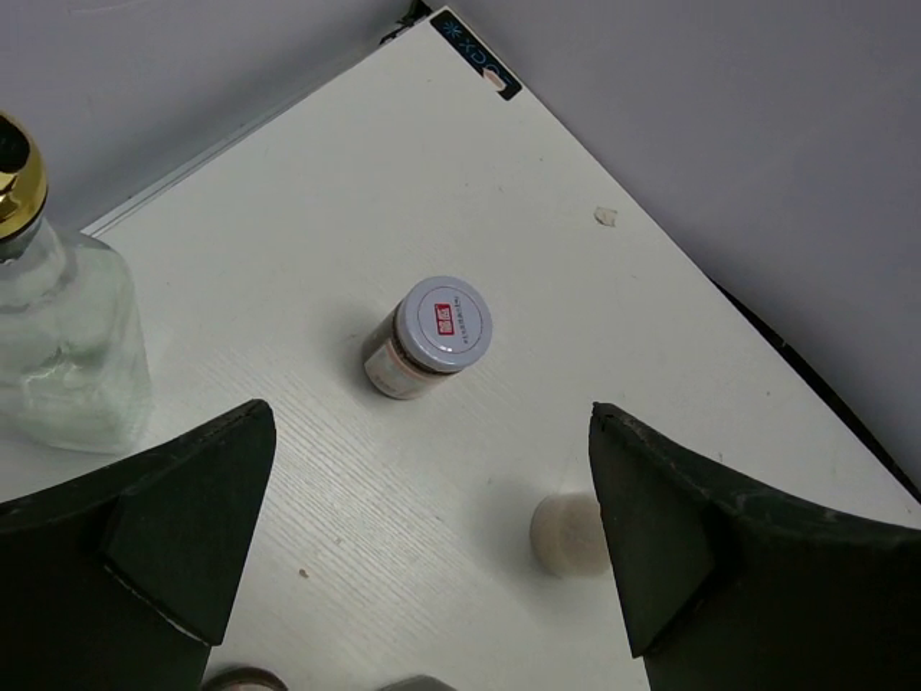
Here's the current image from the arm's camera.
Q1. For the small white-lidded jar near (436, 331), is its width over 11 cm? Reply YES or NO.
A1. NO

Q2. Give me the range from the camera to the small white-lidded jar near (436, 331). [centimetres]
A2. 35.0 cm

